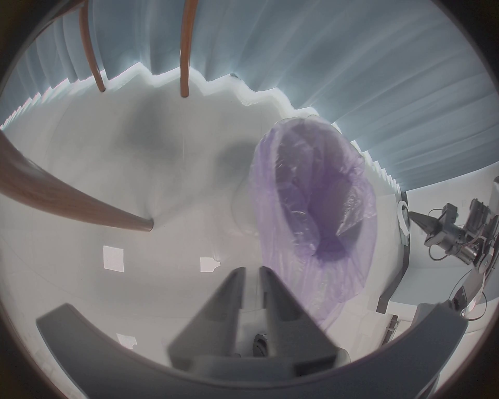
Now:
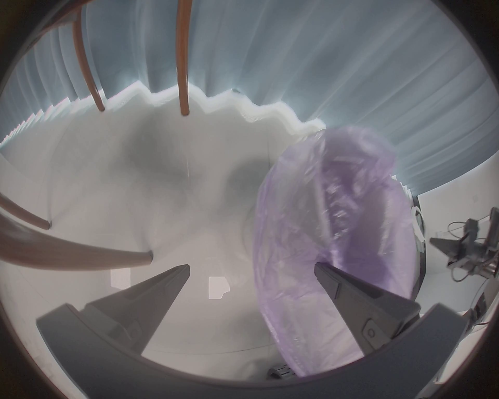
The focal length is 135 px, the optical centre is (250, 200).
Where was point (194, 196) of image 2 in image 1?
[190, 172]
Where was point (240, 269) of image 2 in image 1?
[230, 239]
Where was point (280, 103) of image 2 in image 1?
[275, 89]
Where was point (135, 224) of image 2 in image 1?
[135, 197]
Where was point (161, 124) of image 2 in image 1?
[160, 104]
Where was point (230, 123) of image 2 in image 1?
[226, 106]
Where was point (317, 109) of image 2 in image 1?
[311, 98]
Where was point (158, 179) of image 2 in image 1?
[158, 156]
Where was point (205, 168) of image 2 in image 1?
[202, 147]
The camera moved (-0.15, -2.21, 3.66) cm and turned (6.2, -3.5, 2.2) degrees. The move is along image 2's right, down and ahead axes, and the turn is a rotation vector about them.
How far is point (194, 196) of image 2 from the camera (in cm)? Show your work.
Match in image 1: (190, 172)
Lens distortion: small
Corrected for the turn = (190, 172) rotated by (-6.2, 3.5, -2.2) degrees = (200, 190)
Shift in x = 200 - 194 = 6 px, too small to triangulate
Depth ≈ 31.4 cm
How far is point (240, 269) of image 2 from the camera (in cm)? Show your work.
Match in image 1: (230, 239)
Lens distortion: too large to triangulate
Depth ≈ 30.0 cm
